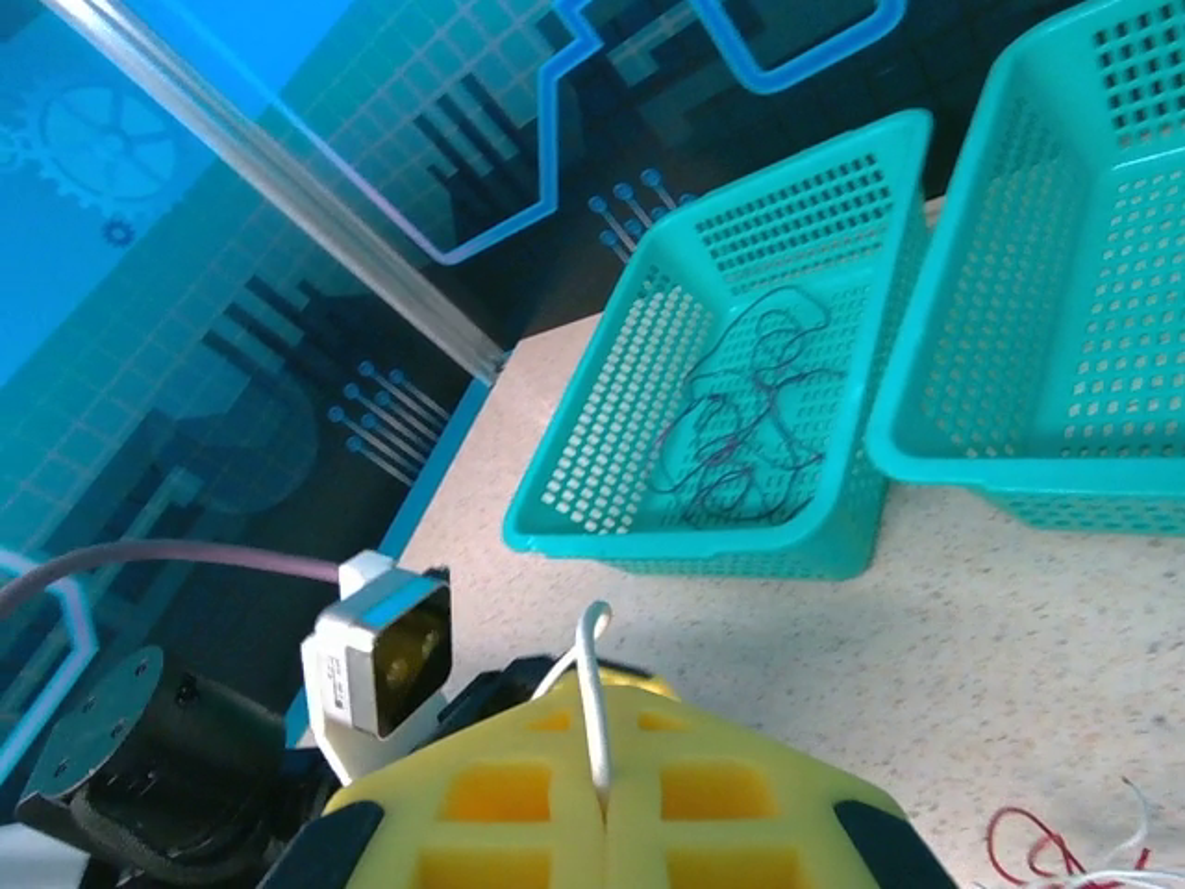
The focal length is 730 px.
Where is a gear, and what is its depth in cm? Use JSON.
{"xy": [100, 139], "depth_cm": 75.1}
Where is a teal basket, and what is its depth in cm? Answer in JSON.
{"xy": [811, 245], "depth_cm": 60.0}
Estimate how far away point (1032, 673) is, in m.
0.34
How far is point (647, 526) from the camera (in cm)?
57.3
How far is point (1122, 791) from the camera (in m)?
0.29
